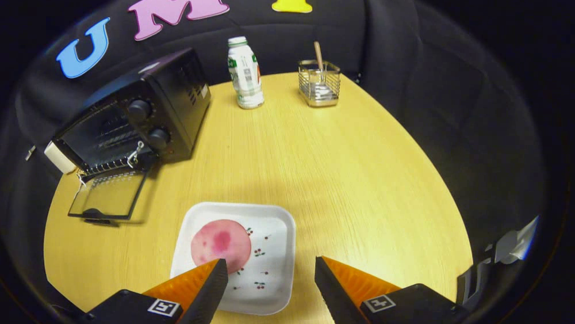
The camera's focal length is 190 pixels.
pixel (398, 188) distance to camera	255 millimeters
direct distance pixel (242, 260)–pixel (169, 132)	246 millimeters
pixel (120, 238) distance from viewpoint	204 millimeters
foreground pick, pixel (234, 213) vs pixel (203, 315)	pixel (203, 315)
measured depth of pixel (242, 260)	190 millimeters
estimated depth of pixel (169, 132)	261 millimeters
